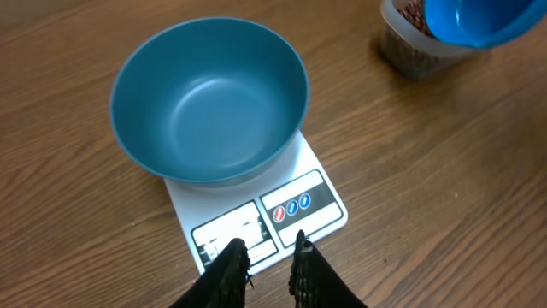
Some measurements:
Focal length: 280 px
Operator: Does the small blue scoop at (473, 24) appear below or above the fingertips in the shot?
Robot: The small blue scoop at (473, 24) appears above the fingertips in the shot.
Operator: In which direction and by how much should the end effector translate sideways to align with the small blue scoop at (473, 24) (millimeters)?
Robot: 186 millimeters right to line up with the small blue scoop at (473, 24).
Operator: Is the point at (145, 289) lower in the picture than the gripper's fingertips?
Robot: Yes.
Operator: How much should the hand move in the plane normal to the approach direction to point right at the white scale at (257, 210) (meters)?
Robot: The sideways and vertical offset from the gripper's axis to the white scale at (257, 210) is 0.016 meters left and 0.097 meters down.
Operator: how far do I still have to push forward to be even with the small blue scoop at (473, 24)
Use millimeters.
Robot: 213 millimeters more.
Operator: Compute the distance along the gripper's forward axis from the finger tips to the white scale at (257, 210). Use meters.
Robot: Estimated 0.149 meters.
